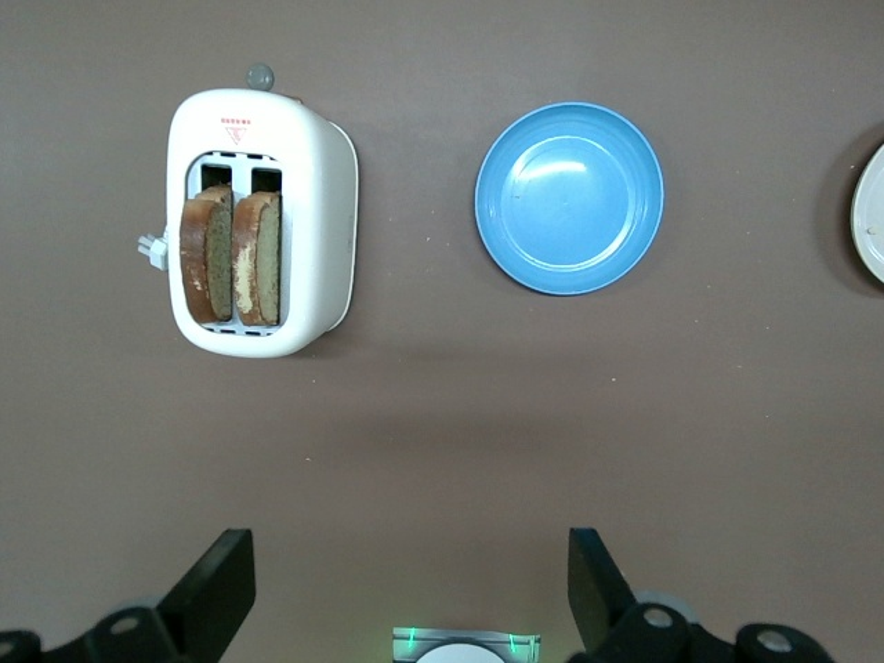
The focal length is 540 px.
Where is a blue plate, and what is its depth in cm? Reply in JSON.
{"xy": [568, 199], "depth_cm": 57.8}
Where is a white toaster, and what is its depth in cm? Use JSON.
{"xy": [318, 207], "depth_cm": 44.4}
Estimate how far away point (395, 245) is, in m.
0.60
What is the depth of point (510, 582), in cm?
68.7
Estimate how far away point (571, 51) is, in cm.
55.4
